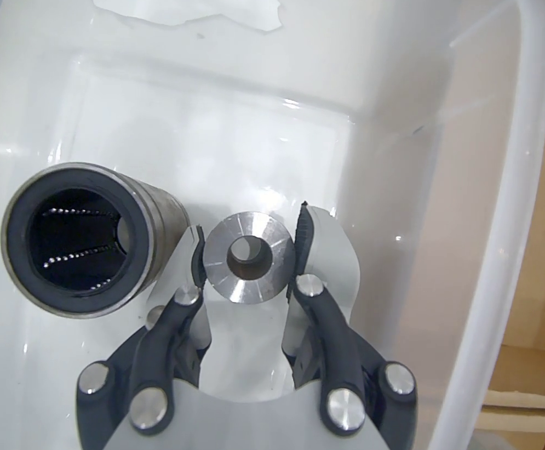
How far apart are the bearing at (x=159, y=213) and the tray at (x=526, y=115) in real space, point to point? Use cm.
11.9 cm
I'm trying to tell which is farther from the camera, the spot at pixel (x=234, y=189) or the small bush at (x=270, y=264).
the spot at pixel (x=234, y=189)
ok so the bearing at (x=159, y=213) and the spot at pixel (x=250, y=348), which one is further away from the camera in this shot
the spot at pixel (x=250, y=348)
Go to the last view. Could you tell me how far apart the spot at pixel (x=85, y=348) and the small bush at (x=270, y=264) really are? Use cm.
13.3 cm
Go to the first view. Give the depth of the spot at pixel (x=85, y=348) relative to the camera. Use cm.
14.8 cm
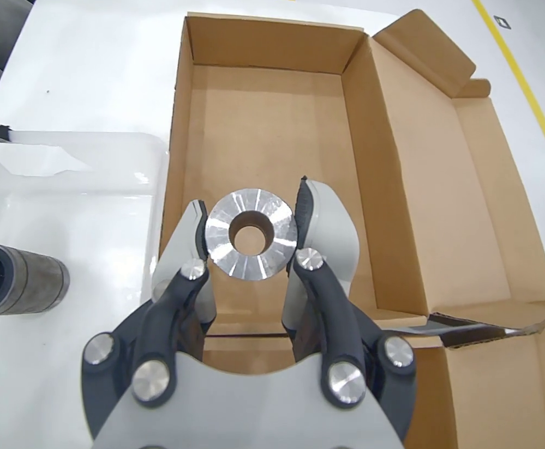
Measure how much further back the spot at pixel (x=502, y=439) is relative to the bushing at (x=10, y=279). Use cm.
5.4 cm
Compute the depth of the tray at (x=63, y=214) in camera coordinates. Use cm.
25.4 cm
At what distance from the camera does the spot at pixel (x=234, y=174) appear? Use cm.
29.0 cm
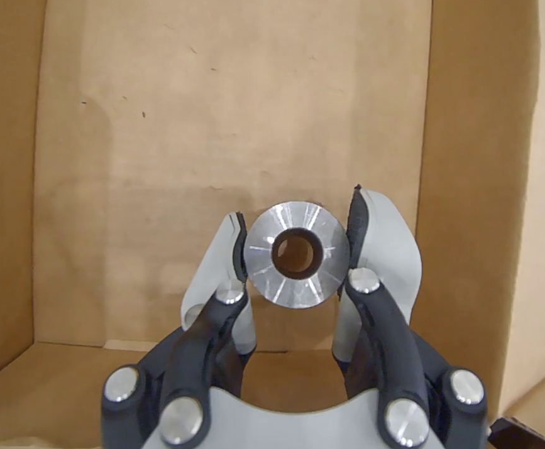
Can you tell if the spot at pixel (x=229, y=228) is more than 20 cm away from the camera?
no
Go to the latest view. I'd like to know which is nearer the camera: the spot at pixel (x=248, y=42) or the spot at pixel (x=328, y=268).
the spot at pixel (x=328, y=268)
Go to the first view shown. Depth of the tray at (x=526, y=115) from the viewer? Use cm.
6.9 cm
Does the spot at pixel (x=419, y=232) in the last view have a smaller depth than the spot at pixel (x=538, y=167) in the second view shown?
yes
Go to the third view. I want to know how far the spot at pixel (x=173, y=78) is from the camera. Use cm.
15.4 cm
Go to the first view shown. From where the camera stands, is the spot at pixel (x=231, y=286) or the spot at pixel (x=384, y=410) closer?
the spot at pixel (x=384, y=410)
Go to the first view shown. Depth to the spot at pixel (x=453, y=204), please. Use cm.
8.4 cm
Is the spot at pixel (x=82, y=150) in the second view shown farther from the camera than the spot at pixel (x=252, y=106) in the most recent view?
yes
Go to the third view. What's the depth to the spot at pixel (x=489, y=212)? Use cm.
11.8 cm
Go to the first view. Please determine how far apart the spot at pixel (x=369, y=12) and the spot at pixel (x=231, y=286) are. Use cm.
11.3 cm
